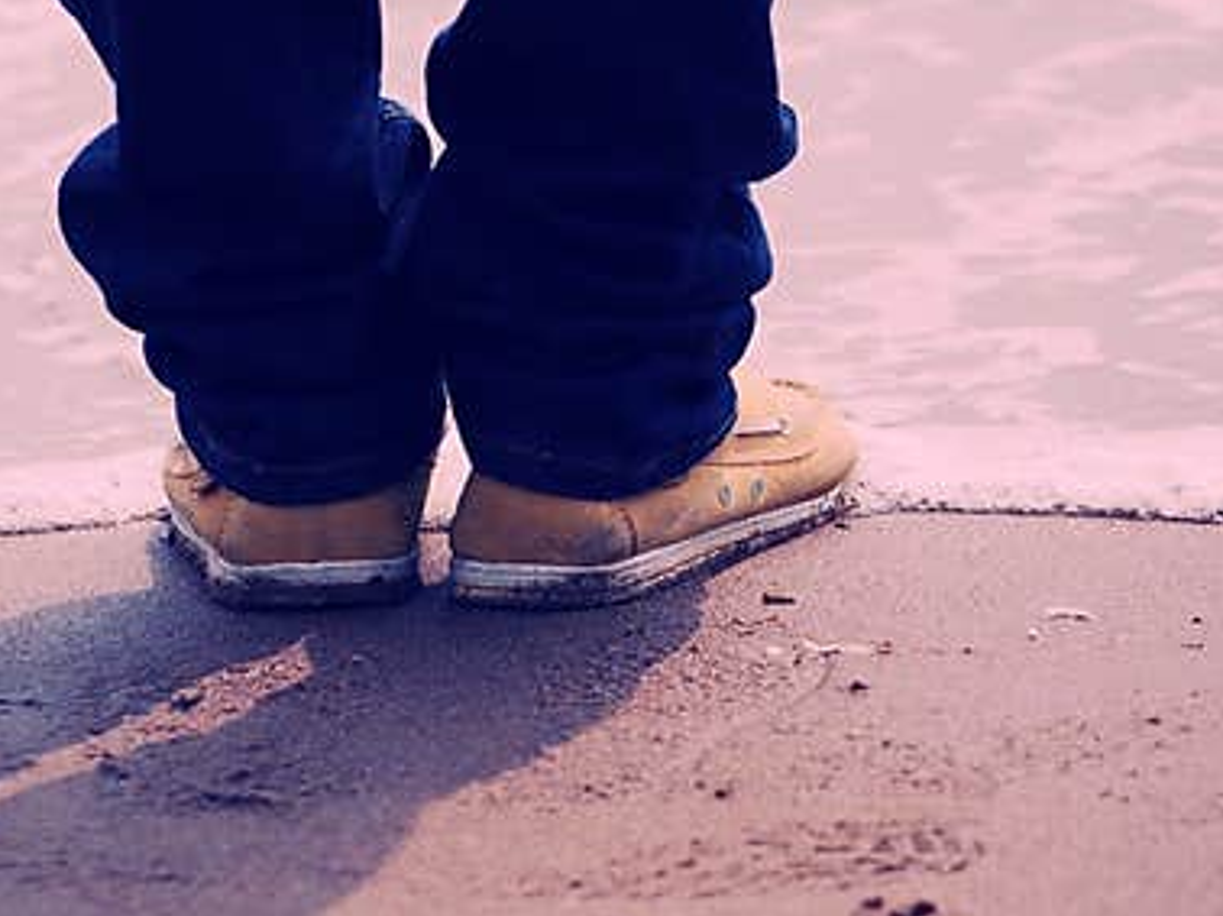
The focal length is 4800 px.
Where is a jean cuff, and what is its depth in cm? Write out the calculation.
Location: (590, 467)
Edges: (473, 467), (729, 438)
Apparent size = sqrt((729 - 473)**2 + (467 - 438)**2) = 258 px
Actual size ~ 13.4 cm
Distance = focal length * actual size / apparent size = 4800 * 13.4 / 258 = 249.3 cm
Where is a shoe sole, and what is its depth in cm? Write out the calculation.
Location: (639, 564)
Edges: (457, 603), (846, 503)
Apparent size = sqrt((846 - 457)**2 + (603 - 503)**2) = 402 px
Actual size ~ 21.1 cm
Distance = focal length * actual size / apparent size = 4800 * 21.1 / 402 = 251.9 cm
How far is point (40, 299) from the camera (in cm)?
308.4
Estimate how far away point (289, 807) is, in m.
2.289
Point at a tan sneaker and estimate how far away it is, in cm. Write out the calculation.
Location: (661, 519)
Edges: (454, 580), (855, 445)
Apparent size = sqrt((855 - 454)**2 + (580 - 445)**2) = 423 px
Actual size ~ 22.4 cm
Distance = focal length * actual size / apparent size = 4800 * 22.4 / 423 = 254.2 cm
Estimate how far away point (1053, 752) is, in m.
2.321
